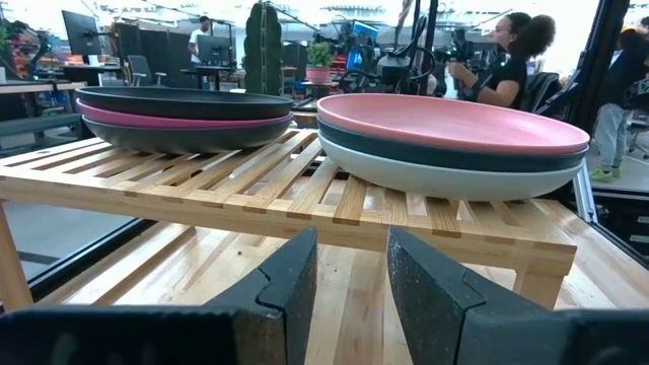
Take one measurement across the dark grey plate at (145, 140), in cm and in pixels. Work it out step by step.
True span ≈ 13.6 cm
Edges: (97, 135), (279, 135)
Span in the image = 279 − 97 = 182 px
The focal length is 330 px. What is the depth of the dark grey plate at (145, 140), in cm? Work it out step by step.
Depth = focal length × true span / span in the image = 330 × 13.6 / 182 = 24.7 cm
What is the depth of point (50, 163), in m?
0.245
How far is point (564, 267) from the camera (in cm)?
16.9
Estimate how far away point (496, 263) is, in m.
0.175
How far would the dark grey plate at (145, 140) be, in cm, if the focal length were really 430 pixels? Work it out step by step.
Depth = focal length × true span / span in the image = 430 × 13.6 / 182 = 32.1 cm
